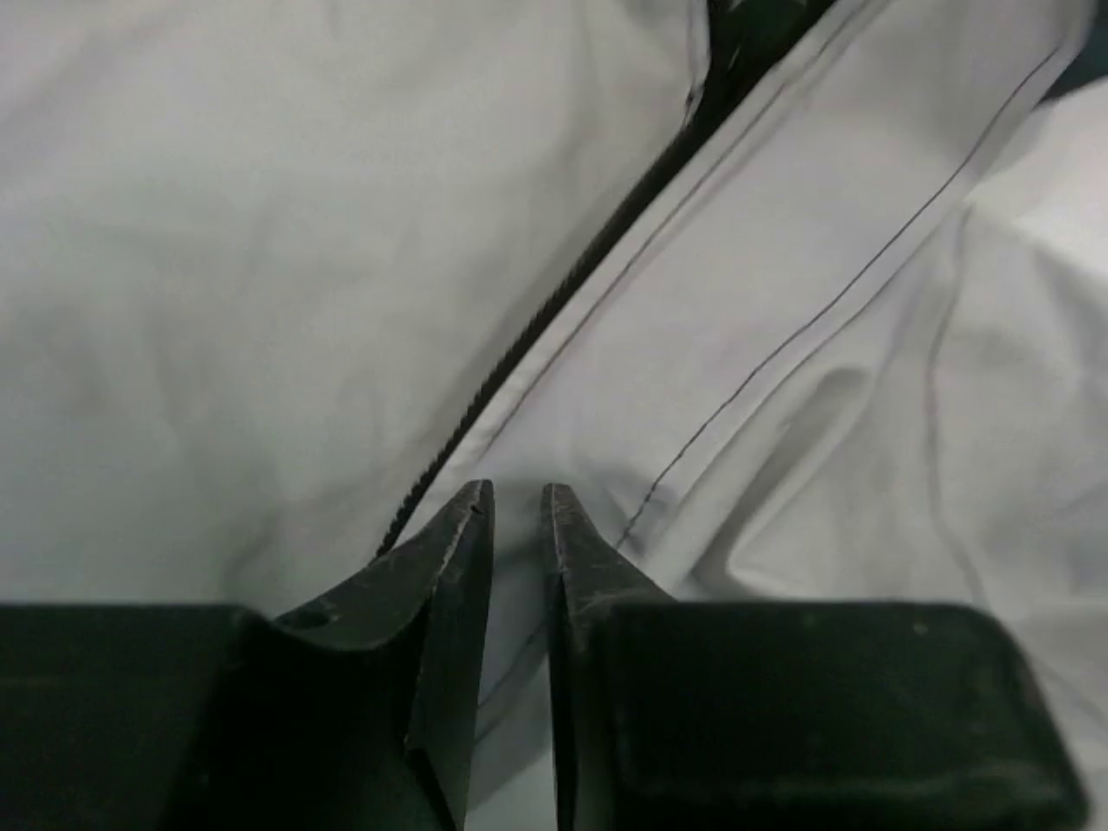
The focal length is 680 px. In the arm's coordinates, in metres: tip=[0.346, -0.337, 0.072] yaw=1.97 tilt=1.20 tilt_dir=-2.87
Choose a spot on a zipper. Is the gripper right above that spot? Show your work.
Zipper: pixel (570, 293)
Going straight down, the gripper lands at: (504, 505)
Offset right in the image ≈ 0.017 m
Offset up in the image ≈ 0.058 m
Image right, in the arm's axes = (cos(yaw), sin(yaw)) = (cos(1.97), sin(1.97)) = (-0.389, 0.921)
Image up, in the arm's axes = (-sin(yaw), cos(yaw)) = (-0.921, -0.389)
Move = offset right × image right + offset up × image up = 0.017 × (-0.389, 0.921) + 0.058 × (-0.921, -0.389) = (-0.060, -0.007) m
New position = tip + move = (0.346, -0.337) + (-0.060, -0.007) = (0.286, -0.344) m
Distance to move = √((-0.060)² + (-0.007)²) = 0.060 m
Lined up (within 0.02 m)? 0.060 ≥ 0.02, so no
